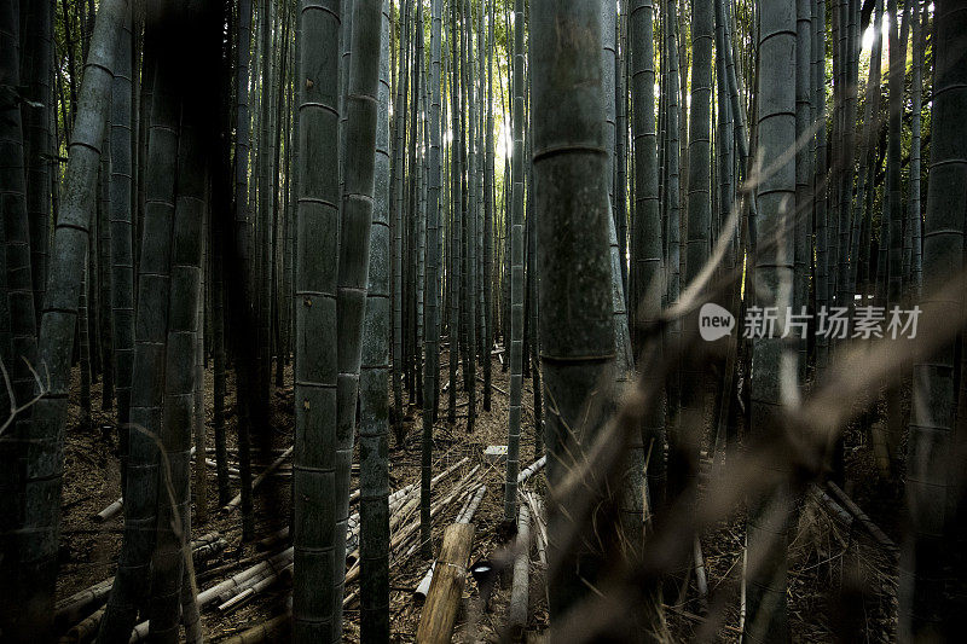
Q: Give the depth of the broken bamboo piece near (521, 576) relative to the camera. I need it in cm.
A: That's 222.5cm.
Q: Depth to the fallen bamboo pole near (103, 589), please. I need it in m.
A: About 1.872m.
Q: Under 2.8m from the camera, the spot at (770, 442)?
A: yep
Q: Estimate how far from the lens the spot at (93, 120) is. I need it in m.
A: Roughly 1.316m from the viewpoint.
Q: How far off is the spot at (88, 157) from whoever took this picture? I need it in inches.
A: It's 52.0in away.
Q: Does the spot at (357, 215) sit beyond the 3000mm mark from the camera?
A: nope
